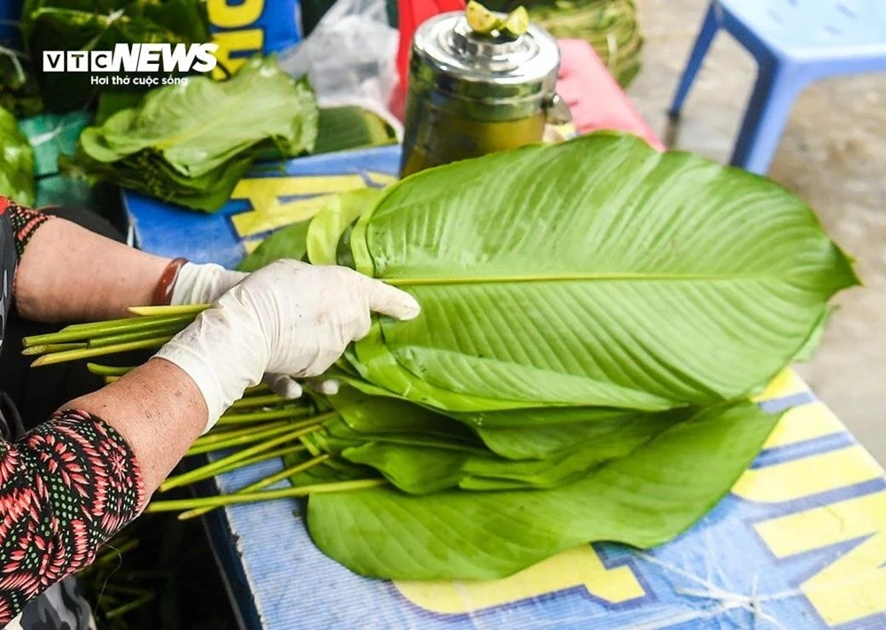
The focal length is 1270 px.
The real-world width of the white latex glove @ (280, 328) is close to 3.2 inches.
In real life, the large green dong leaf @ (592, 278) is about 14.8 inches long.
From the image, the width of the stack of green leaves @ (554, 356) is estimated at 12.7 inches.
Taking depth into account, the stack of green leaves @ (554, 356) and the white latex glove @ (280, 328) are 8.0 inches apart.
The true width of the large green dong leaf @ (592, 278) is 8.0 inches.
